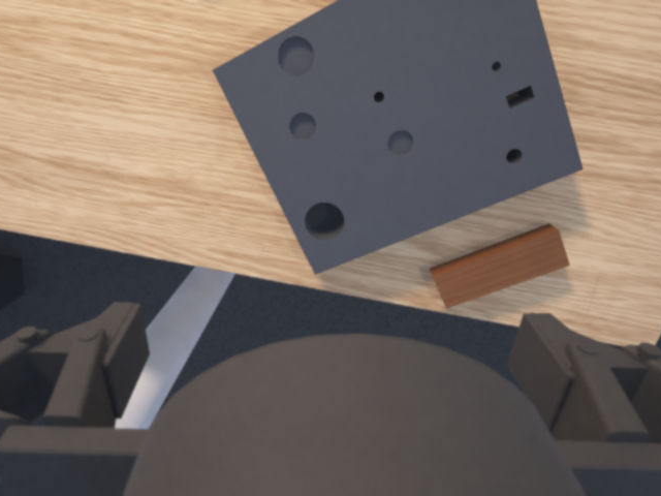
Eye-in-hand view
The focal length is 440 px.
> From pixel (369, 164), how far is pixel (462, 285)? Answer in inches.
5
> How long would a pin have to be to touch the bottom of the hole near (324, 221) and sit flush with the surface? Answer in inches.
1
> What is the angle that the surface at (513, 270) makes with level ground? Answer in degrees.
0
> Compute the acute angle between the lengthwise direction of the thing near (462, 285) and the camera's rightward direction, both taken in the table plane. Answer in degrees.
25
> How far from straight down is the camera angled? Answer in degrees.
21
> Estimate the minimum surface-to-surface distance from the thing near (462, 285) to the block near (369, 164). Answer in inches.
2
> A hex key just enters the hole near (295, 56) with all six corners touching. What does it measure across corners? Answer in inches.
1
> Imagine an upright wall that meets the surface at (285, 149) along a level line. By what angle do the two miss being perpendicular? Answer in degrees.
0
